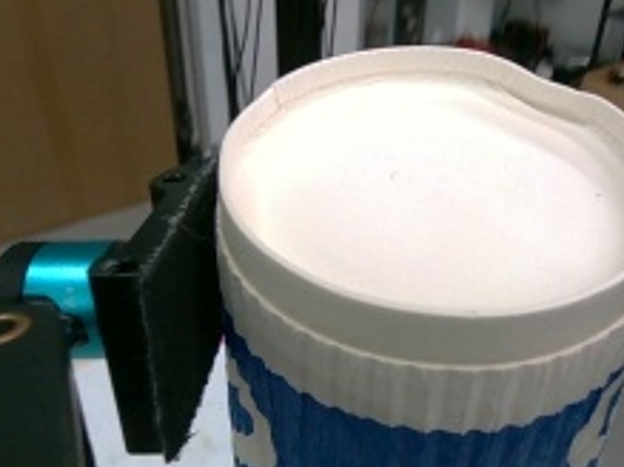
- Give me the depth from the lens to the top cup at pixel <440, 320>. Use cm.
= 6
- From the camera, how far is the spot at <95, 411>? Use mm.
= 619
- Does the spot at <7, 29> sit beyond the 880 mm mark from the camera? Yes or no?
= Yes
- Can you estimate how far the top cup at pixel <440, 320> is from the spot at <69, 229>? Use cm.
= 217
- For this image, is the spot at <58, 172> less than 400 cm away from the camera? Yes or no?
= Yes
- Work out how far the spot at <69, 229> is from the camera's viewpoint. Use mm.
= 2085
